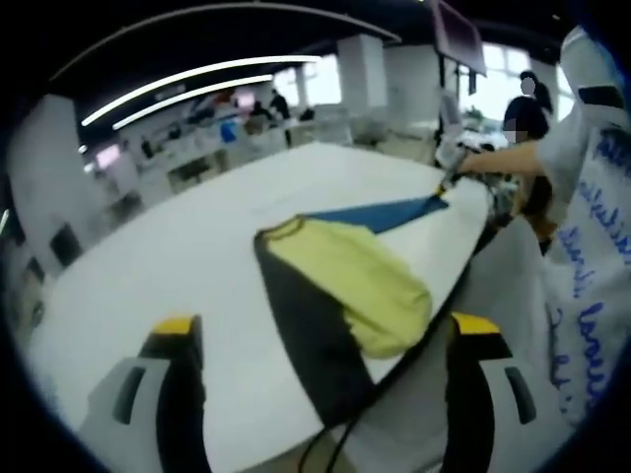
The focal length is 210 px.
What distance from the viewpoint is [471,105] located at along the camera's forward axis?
2378 mm

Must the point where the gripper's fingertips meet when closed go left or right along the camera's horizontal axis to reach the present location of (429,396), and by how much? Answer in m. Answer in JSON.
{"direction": "right", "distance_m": 0.151}

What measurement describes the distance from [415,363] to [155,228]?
3.098ft

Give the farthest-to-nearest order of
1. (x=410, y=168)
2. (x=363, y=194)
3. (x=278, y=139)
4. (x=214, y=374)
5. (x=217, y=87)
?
(x=217, y=87)
(x=278, y=139)
(x=410, y=168)
(x=363, y=194)
(x=214, y=374)

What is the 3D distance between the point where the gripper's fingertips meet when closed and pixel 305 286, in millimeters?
244

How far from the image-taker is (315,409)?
203mm

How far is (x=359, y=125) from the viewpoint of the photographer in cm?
330.2

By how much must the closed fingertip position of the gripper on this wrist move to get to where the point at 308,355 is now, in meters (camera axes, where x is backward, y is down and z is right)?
(-0.148, 0.134, -0.019)

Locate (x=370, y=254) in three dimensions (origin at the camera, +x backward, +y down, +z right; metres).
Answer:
(-0.419, 0.049, 0.097)

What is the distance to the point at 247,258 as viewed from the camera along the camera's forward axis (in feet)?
1.552

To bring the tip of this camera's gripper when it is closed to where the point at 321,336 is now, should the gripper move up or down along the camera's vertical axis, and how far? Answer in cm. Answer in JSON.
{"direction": "down", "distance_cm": 11.1}

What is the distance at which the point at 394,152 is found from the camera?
340.3 centimetres

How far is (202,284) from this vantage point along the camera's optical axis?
41.0 centimetres

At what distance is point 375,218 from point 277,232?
0.856 ft

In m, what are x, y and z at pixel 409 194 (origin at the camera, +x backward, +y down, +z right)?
(-0.648, -0.120, 0.288)

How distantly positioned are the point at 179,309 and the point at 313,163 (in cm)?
86.7

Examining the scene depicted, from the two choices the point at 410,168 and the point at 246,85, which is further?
the point at 246,85

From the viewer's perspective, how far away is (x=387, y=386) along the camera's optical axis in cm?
22.5

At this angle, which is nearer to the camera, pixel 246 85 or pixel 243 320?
pixel 243 320

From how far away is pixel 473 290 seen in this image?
1.057ft

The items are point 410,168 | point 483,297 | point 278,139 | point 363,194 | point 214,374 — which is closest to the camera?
point 214,374

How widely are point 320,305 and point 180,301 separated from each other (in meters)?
0.315

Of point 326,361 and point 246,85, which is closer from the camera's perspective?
point 326,361

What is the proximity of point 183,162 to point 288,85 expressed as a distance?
4456 mm

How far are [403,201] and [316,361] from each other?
514mm

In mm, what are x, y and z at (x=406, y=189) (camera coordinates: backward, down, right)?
(-679, -143, 291)

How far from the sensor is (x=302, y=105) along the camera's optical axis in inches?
198.16
